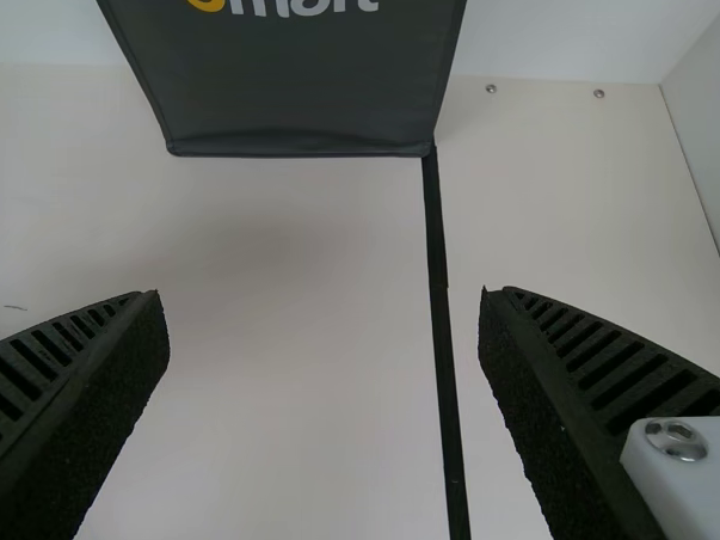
how far away is the surface at (x=333, y=10) from the camera in this shot
Measure in meters. Roughly is fine.
0.36
How do the surface at (x=287, y=398) and the surface at (x=625, y=398) compare, which is closer to the camera?
surface at (x=625, y=398)
What's the distance to the surface at (x=287, y=134) from the camera position, in meters? Roughly is fine.
0.50
depth check: the surface at (x=270, y=123) vs the surface at (x=554, y=382), which is farther
surface at (x=270, y=123)
Work out how far the surface at (x=41, y=173) is from the camera's viewpoint. Measure in meters. Roughly is fine.
0.50
